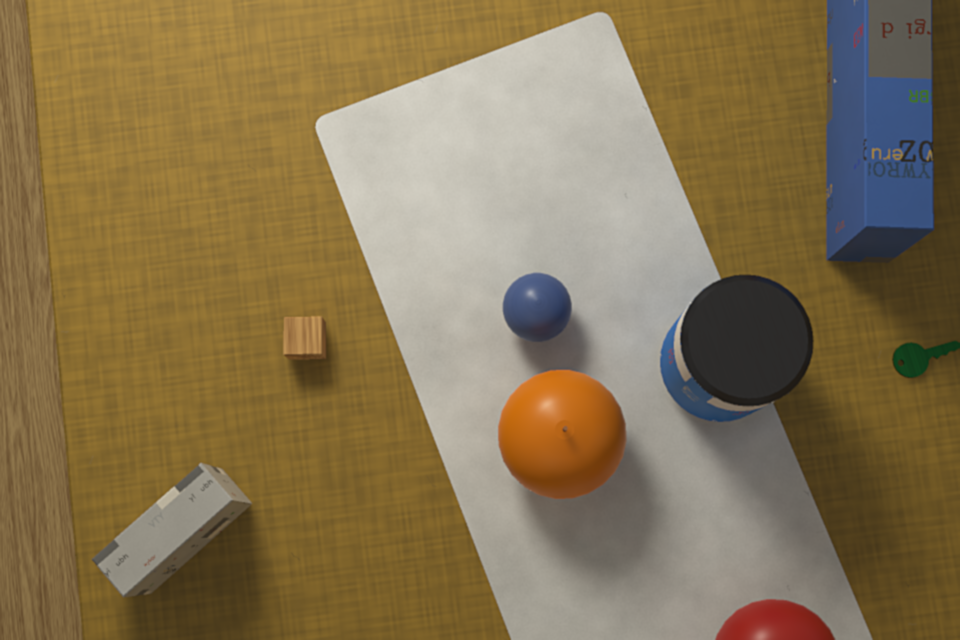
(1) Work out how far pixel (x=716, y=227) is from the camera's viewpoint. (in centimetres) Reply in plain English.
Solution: From where the picture was taken, pixel (x=716, y=227) is about 93.5cm away.
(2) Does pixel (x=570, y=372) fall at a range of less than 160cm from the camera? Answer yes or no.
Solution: yes
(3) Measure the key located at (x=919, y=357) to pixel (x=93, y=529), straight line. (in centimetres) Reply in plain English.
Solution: As the crow flies, the key located at (x=919, y=357) to pixel (x=93, y=529) is 52.4cm.
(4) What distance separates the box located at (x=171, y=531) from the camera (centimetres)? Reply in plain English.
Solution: From the viewpoint of this photo, the box located at (x=171, y=531) is 84.1cm away.
